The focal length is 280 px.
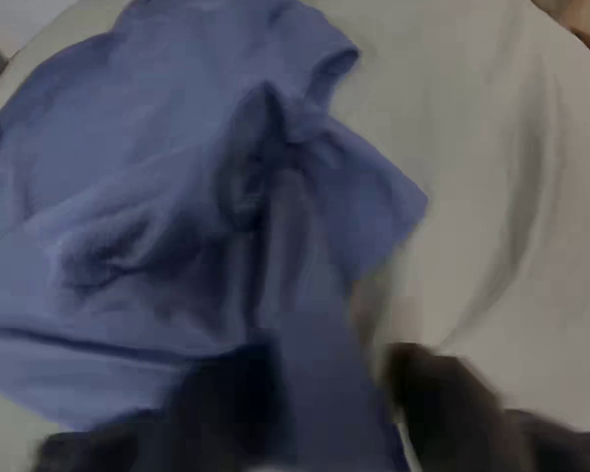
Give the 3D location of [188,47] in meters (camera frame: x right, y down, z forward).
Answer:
(-0.086, -0.144, 0.178)

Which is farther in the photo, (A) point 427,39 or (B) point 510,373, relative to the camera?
(A) point 427,39

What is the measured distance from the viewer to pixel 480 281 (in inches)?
4.00

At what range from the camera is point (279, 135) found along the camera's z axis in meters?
0.144

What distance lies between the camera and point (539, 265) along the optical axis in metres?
0.097

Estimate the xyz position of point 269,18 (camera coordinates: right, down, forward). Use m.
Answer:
(-0.025, -0.169, 0.178)

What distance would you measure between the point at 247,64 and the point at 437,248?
0.161 metres

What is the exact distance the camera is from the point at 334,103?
14.0 centimetres

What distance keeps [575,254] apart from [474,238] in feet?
0.206

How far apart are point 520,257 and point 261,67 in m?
0.183

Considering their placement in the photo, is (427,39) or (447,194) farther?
(427,39)

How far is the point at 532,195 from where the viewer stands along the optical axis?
0.105 meters

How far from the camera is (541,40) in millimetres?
149

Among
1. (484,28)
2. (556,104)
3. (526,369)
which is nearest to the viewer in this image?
(526,369)

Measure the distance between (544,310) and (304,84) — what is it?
0.174 metres

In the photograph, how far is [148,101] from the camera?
0.172 m

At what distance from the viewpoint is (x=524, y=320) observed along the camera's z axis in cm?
9.2

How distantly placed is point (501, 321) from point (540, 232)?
0.164 ft

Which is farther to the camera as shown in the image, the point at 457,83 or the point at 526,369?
the point at 457,83

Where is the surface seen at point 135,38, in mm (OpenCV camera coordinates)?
(-152, -177, 191)

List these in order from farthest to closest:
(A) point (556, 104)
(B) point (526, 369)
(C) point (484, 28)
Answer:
1. (C) point (484, 28)
2. (A) point (556, 104)
3. (B) point (526, 369)

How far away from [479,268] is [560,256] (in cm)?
5.0

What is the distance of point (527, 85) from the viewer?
5.08 inches
